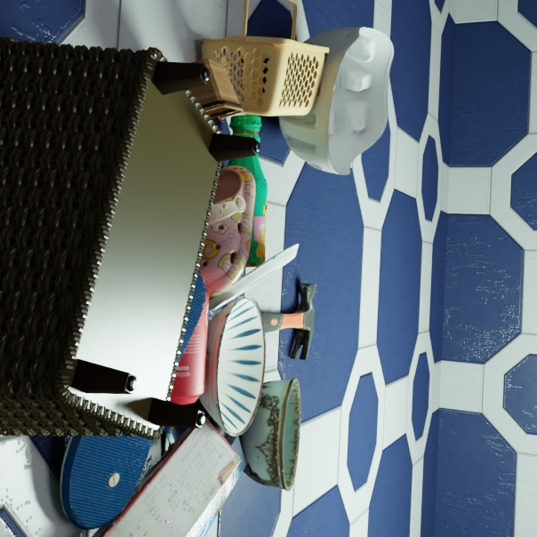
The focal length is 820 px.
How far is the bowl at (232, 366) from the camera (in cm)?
105.1
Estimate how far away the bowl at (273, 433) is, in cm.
117.4
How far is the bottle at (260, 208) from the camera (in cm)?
113.7
